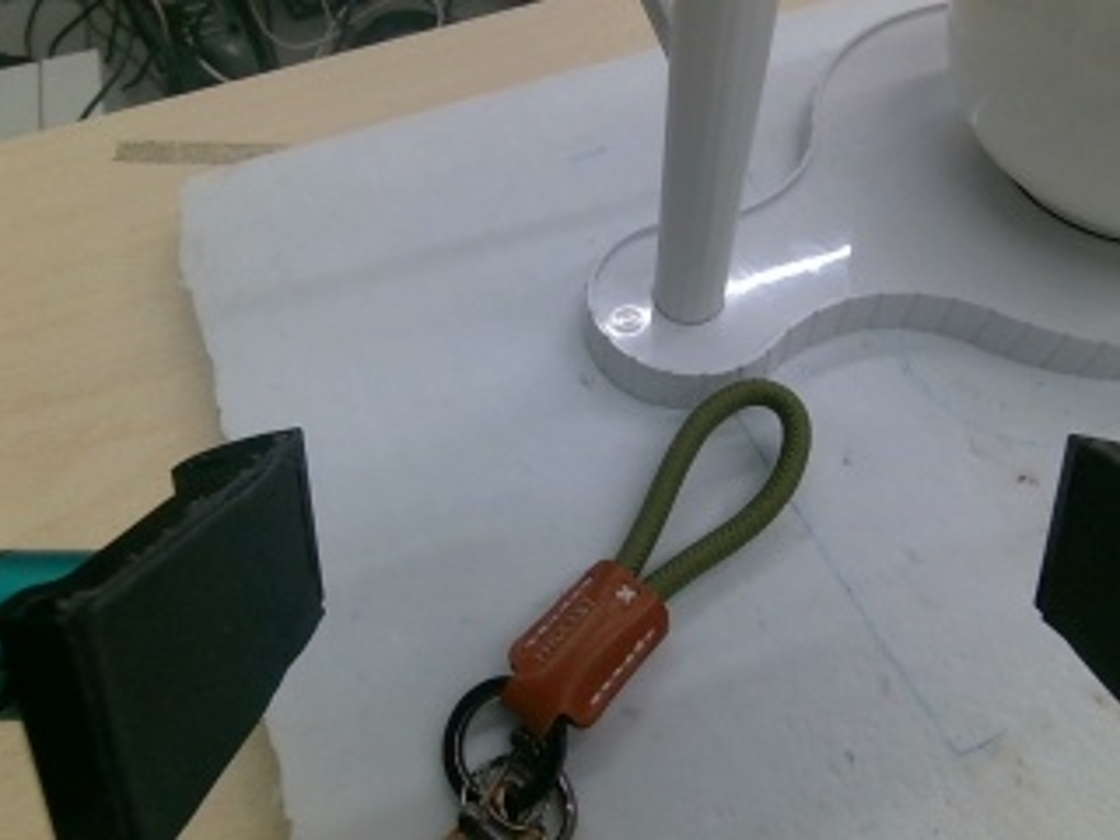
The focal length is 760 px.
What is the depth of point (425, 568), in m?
0.190
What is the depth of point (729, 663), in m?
0.177
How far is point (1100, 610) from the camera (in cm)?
8.5
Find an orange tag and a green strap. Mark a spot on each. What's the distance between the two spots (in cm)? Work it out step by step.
Orange tag: at (589, 642), depth: about 16.6 cm
Green strap: at (747, 393), depth: about 19.9 cm
Gap in the image plane: about 6.9 cm
Depth gap = 19.9 - 16.6 = 3.3 cm
Distance = sqrt(gap in the image plane^2 + depth gap^2) = sqrt(6.9^2 + 3.3^2) = 7.6 cm
